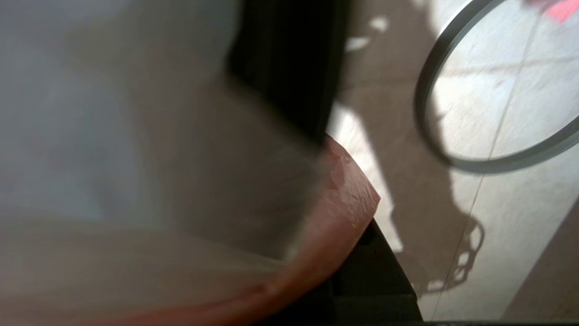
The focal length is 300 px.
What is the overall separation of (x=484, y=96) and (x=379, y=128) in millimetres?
130

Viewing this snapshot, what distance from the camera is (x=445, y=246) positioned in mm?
533

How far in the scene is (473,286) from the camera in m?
0.626

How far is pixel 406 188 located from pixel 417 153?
0.064 meters

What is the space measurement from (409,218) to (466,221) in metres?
0.103

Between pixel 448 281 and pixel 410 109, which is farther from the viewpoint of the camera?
pixel 448 281

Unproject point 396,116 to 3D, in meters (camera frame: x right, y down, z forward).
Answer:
(0.132, -0.058, 0.366)

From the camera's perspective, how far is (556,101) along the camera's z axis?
364 mm

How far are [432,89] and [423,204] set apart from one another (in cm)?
20.0

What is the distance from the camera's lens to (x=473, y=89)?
0.348m

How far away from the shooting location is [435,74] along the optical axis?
333 mm

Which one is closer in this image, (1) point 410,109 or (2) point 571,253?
(1) point 410,109

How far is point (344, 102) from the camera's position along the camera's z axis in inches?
13.83

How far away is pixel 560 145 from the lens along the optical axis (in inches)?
15.74

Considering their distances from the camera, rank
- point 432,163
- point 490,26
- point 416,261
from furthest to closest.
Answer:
point 416,261, point 432,163, point 490,26

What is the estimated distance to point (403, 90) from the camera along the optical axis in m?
0.345

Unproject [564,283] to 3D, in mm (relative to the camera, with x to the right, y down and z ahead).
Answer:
(600, 264, 635)
